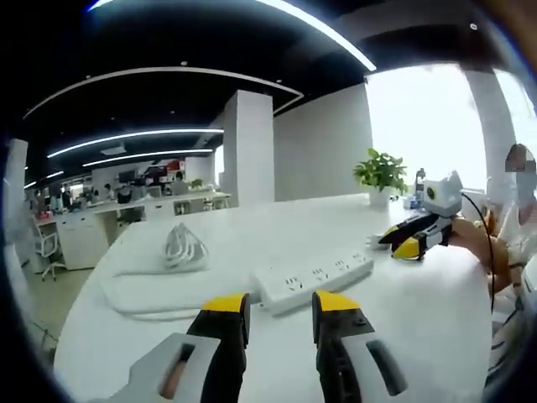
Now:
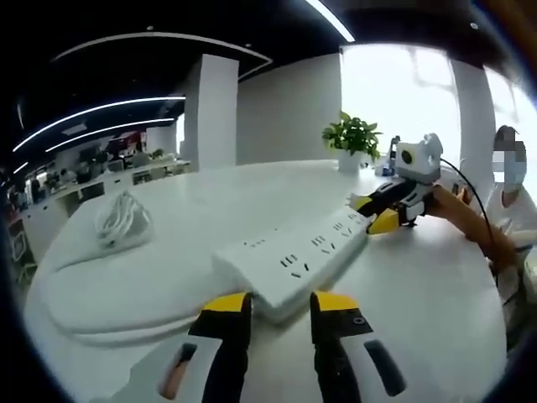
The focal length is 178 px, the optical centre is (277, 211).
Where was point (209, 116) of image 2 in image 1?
[247, 150]
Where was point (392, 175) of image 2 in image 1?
[418, 207]
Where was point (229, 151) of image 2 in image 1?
[267, 185]
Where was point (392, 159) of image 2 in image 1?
[418, 191]
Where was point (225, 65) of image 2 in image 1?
[259, 101]
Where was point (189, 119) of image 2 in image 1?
[227, 152]
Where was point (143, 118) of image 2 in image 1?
[181, 148]
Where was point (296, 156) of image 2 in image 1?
[332, 190]
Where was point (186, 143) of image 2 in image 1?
[225, 176]
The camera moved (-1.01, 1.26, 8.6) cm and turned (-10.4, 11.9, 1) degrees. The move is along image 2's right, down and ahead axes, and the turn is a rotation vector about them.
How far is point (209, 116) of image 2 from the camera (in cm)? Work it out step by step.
Match in image 1: (247, 150)
Lens distortion: too large to triangulate
Depth: about 234.1 cm
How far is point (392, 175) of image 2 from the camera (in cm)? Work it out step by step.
Match in image 1: (418, 207)
Lens distortion: too large to triangulate
Depth: about 80.5 cm
